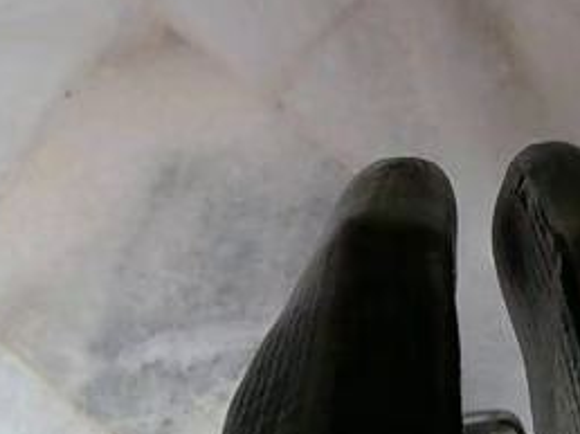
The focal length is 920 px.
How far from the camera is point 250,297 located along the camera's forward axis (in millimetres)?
687

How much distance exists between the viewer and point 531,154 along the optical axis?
0.296ft

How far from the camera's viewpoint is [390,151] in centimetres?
67.6

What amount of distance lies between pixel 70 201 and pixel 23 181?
3.8 cm

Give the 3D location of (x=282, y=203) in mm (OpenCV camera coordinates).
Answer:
(-4, -11, 684)

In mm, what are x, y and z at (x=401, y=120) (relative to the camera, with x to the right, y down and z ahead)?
(83, -72, 674)

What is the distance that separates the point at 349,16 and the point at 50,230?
0.271 m

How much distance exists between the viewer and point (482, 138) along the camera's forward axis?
66.6 centimetres

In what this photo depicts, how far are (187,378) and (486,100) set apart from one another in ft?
0.981

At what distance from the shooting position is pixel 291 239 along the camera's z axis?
68.2 centimetres

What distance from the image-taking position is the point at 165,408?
69.5 cm

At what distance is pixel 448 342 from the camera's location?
0.071m

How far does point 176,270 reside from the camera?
69.3 cm

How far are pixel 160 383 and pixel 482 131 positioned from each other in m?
0.298

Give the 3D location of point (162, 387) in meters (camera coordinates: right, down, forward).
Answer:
(-0.089, 0.122, 0.695)

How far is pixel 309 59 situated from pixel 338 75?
0.082 feet

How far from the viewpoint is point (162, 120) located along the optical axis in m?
0.695

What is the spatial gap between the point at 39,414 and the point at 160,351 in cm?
9.8
